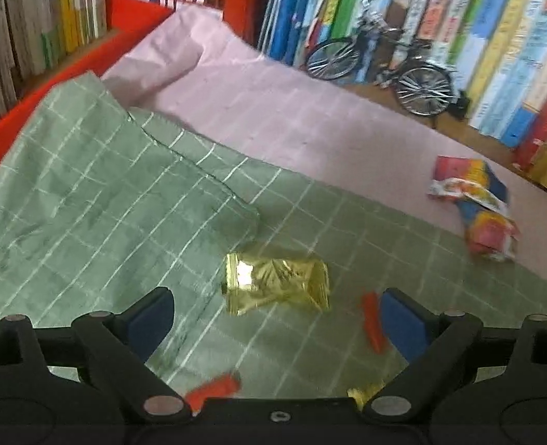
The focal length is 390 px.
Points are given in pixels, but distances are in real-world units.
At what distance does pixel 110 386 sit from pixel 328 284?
0.729ft

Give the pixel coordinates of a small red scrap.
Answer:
(371,326)

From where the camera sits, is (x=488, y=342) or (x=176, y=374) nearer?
(x=488, y=342)

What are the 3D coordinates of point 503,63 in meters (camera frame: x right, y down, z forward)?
(0.255, -0.172, 0.349)

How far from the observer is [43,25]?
35.4 centimetres

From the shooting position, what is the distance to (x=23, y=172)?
0.267 m

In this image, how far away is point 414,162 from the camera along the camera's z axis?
1.199ft

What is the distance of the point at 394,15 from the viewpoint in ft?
1.182

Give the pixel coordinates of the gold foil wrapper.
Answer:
[276, 282]

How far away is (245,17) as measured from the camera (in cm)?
39.1

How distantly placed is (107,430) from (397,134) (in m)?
0.389

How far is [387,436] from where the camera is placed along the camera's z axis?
5.4 cm

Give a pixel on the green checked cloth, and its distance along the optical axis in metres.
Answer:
(47, 208), 0.271 metres

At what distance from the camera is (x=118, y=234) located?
10.90 inches

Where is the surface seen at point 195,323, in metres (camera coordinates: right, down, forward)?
(-0.052, 0.068, 0.252)

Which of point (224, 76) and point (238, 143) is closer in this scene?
point (238, 143)

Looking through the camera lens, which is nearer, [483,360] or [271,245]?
[483,360]

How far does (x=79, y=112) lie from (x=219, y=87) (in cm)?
16.2

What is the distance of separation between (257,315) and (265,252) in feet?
0.163

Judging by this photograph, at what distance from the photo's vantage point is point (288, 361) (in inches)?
9.63
